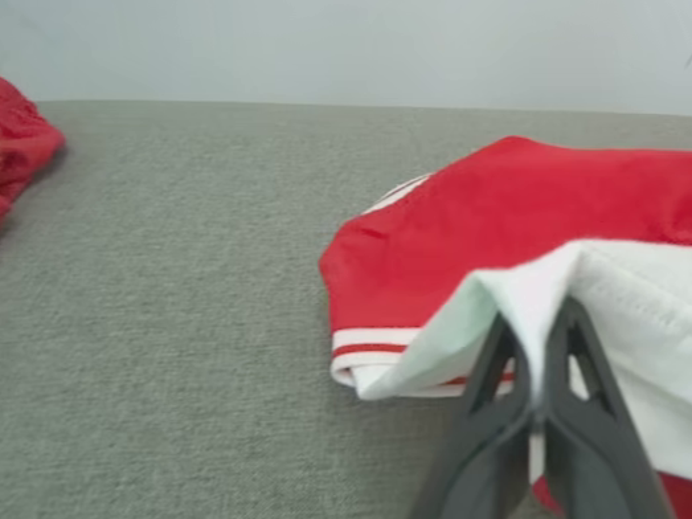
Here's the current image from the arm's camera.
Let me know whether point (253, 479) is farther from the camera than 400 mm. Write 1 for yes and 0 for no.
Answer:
0
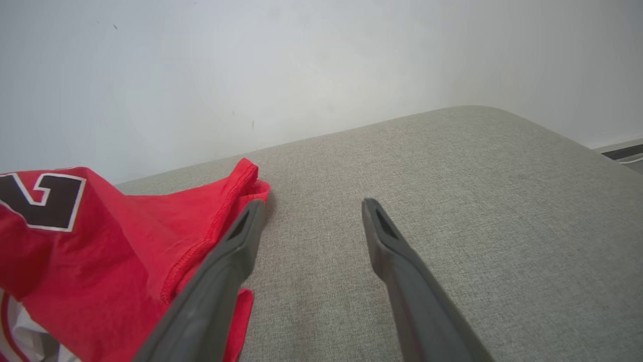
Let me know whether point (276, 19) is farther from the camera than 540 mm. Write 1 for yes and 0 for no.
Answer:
0
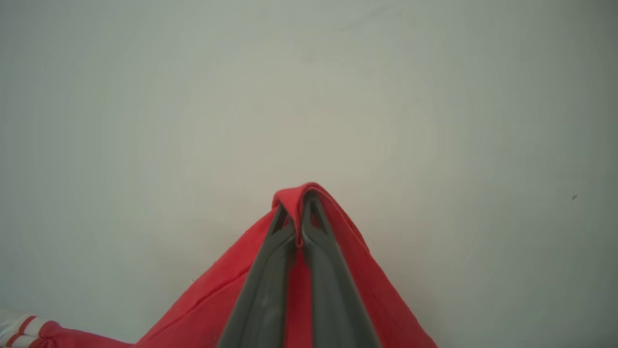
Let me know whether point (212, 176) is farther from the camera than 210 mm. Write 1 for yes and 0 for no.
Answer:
1
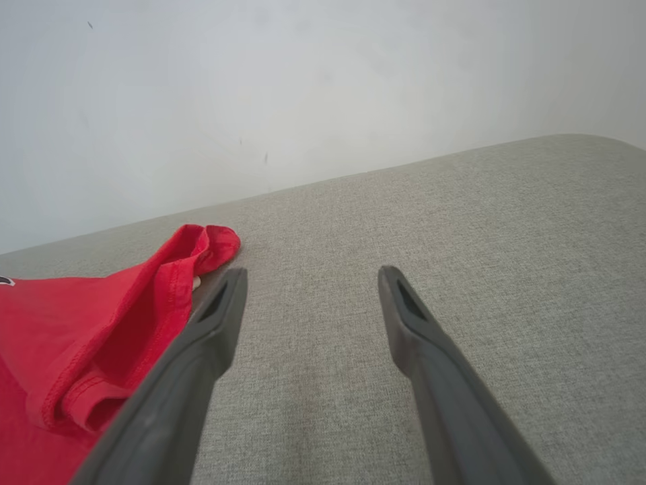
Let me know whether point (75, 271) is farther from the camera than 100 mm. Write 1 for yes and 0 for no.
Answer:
1
